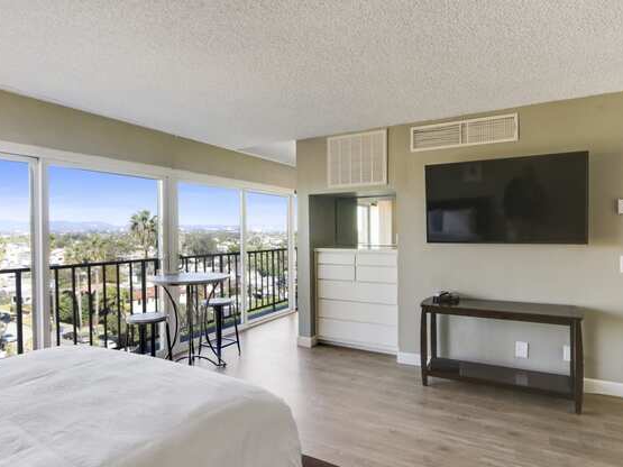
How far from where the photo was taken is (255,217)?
5374 mm

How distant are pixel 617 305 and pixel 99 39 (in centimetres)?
397

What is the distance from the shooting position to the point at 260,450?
4.34 ft

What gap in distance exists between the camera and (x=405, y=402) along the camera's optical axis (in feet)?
9.14

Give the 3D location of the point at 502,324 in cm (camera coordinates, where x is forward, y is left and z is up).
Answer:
(313, -165, -79)

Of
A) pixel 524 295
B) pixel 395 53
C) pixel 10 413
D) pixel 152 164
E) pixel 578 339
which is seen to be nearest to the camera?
pixel 10 413

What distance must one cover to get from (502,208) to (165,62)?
2.71 meters

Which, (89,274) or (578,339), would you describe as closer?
(578,339)

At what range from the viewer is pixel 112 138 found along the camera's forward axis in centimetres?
351

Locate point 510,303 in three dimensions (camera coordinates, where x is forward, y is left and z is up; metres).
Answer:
(3.02, -1.66, -0.59)

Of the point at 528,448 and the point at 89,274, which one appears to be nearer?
the point at 528,448

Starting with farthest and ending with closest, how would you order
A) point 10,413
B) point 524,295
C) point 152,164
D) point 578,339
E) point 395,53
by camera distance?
point 152,164 > point 524,295 > point 578,339 > point 395,53 > point 10,413

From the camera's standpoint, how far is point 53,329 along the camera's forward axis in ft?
10.5

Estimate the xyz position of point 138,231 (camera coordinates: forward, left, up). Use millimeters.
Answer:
(3870, 1794, 17)

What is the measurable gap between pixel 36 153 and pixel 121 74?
1.13m

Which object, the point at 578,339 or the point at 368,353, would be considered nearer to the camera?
the point at 578,339

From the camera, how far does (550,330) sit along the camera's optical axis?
2.94m

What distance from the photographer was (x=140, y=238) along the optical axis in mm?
3893

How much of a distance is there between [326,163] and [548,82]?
7.12 ft

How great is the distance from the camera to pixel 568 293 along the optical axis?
2.93 meters

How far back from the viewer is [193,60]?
88.8 inches

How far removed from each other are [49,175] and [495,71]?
11.5 ft

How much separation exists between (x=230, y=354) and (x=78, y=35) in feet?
10.3
